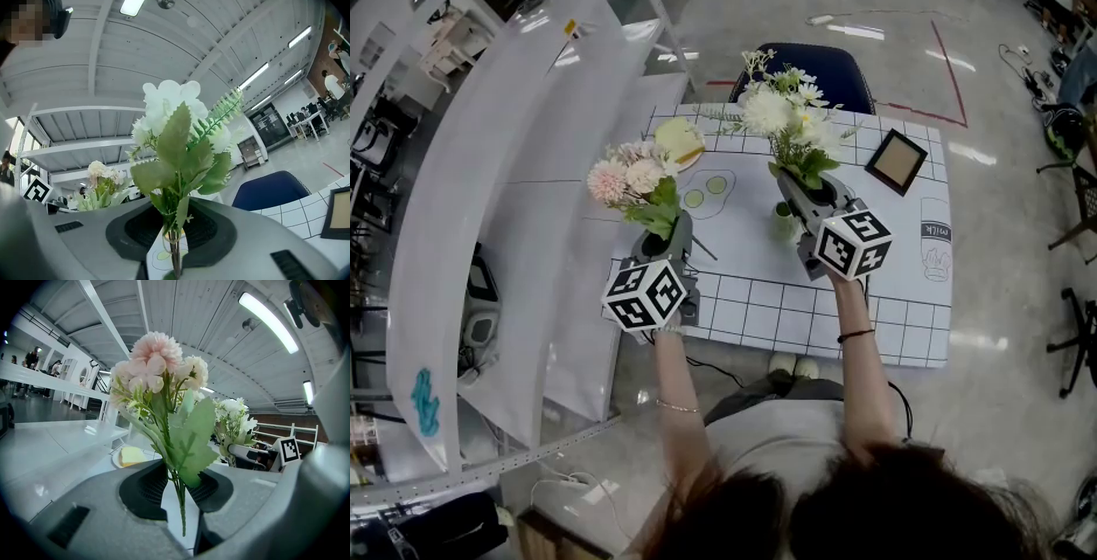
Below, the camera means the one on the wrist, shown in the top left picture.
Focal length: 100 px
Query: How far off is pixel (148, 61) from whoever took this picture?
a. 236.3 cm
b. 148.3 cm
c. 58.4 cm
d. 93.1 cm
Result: b.
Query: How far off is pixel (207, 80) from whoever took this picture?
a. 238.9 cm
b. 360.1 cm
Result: a.
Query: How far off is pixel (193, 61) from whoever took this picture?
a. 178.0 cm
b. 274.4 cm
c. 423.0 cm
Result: a.
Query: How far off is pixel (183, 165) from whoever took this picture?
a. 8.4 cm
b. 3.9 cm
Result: a.
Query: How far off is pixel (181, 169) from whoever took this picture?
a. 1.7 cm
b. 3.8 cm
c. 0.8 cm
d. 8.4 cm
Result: d.
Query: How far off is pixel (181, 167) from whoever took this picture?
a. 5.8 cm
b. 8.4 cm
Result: b.
